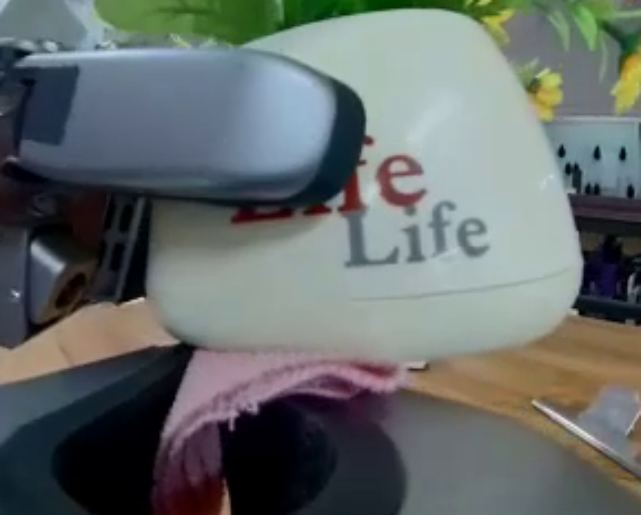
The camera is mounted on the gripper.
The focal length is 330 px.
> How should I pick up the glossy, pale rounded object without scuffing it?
Grip it gently with soft, padded contact
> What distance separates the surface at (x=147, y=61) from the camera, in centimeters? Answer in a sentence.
The surface at (x=147, y=61) sits 6.4 centimetres from the camera.
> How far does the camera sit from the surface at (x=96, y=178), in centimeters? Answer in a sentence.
The surface at (x=96, y=178) appears at a camera distance of 6.8 centimetres.
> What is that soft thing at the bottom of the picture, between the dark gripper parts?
a pink cloth
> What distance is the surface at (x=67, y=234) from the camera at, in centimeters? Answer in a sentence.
Looking through the camera, the surface at (x=67, y=234) is about 9.3 centimetres away.
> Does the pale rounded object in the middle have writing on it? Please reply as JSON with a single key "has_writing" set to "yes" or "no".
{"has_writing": "yes"}
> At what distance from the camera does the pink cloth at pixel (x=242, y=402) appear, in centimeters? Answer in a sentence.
In camera coordinates, the pink cloth at pixel (x=242, y=402) has a depth of 6.8 centimetres.
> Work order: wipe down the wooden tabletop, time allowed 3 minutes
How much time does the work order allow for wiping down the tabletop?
3 minutes
